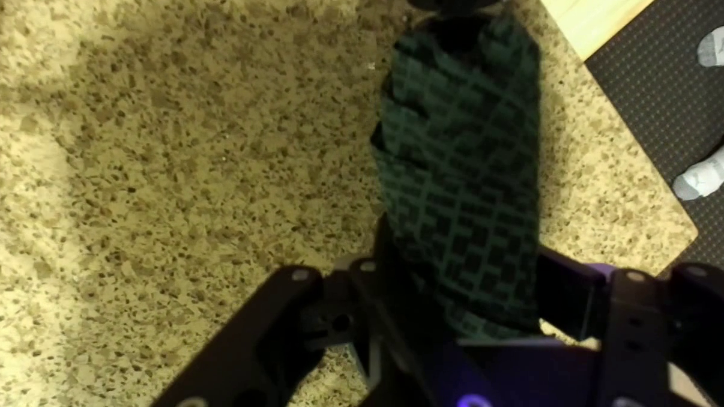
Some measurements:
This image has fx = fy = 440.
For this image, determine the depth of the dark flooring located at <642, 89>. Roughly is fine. 99 centimeters
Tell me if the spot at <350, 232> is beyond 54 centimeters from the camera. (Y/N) N
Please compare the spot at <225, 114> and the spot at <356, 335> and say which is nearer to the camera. the spot at <356, 335>
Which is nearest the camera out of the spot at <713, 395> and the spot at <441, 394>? the spot at <441, 394>
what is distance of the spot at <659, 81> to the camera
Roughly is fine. 99 centimeters
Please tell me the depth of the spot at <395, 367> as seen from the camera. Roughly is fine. 9 centimeters
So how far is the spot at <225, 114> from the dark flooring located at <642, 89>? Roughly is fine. 107 centimeters
